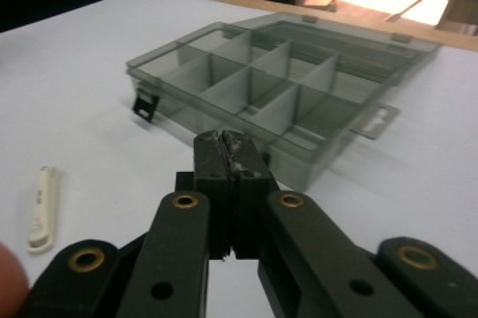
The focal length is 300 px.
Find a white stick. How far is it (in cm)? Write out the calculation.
Location: (42, 206)
Edges: (35, 209), (56, 212)
Apparent span = √((56 − 35)² + (212 − 209)²) = 21 px
Physical span ≈ 1.4 cm
Depth = focal length × physical span ÷ apparent span = 300 × 1.4 ÷ 21 = 20.0 cm
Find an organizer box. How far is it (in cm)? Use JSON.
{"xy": [290, 87], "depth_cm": 22.0}
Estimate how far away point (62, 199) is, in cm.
21.8
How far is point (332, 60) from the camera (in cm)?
24.7
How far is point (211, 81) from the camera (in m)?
0.30
